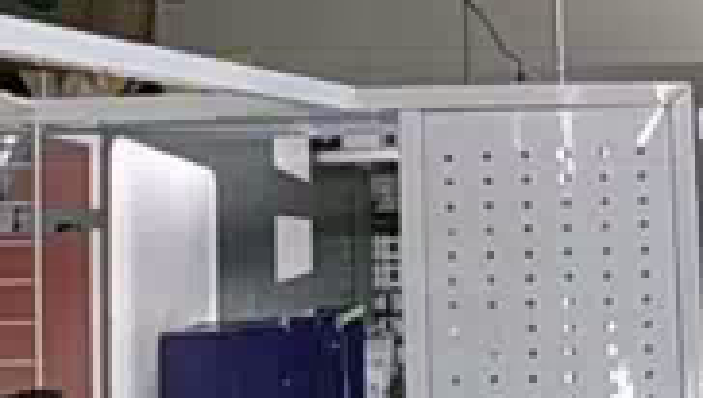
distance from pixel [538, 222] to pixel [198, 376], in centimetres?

103 cm

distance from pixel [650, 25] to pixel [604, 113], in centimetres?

180 cm

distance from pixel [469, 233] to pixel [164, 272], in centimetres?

107 cm

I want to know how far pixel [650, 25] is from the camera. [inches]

85 in

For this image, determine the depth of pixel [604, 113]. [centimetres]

53 cm

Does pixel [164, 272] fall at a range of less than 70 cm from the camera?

Nope

